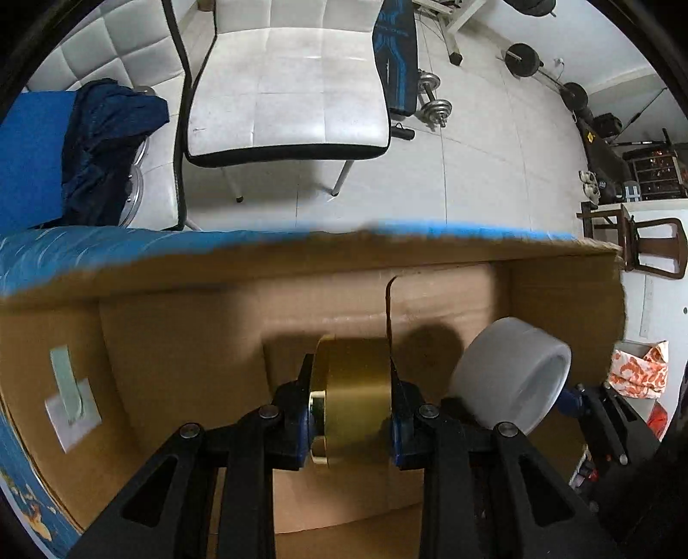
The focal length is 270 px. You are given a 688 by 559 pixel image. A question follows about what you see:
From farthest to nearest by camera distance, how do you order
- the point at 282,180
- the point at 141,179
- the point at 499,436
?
1. the point at 282,180
2. the point at 141,179
3. the point at 499,436

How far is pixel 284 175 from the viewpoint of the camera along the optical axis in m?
0.791

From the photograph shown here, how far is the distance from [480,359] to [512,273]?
0.115m

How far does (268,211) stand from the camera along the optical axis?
30.96 inches

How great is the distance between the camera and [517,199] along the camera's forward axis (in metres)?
1.086

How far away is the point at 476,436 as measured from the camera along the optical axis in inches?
2.77

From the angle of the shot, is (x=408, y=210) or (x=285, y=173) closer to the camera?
(x=285, y=173)

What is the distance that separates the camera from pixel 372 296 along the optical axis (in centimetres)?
16.5

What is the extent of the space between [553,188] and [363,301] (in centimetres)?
177.3

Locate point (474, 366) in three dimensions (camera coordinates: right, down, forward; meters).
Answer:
(0.064, 0.037, 0.116)

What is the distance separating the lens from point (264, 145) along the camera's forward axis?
426mm

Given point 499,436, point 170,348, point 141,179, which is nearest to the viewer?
point 499,436

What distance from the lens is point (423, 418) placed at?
0.077m

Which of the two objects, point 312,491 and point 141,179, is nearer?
point 312,491

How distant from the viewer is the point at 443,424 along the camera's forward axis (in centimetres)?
7.2

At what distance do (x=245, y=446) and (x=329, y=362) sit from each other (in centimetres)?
4.9

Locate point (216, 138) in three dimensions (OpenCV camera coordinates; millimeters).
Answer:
(-247, -295, 398)

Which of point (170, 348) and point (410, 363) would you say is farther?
point (410, 363)

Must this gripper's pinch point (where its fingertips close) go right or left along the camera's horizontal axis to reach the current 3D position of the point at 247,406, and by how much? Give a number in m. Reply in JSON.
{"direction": "left", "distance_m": 0.064}

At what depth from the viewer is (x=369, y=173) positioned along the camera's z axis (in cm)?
86.9

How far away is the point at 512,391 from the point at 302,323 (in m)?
0.120

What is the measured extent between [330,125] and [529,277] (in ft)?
1.477

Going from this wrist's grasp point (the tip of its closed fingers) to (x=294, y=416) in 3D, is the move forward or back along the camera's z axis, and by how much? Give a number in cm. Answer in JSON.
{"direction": "back", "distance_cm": 4.9}

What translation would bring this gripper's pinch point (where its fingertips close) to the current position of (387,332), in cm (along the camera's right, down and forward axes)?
(2.8, -0.8, 4.1)

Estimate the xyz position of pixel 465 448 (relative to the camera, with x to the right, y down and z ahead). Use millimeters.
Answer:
(34, 44, 60)

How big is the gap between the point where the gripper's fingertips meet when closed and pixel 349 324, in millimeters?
36

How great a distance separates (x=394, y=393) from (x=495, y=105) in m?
1.651
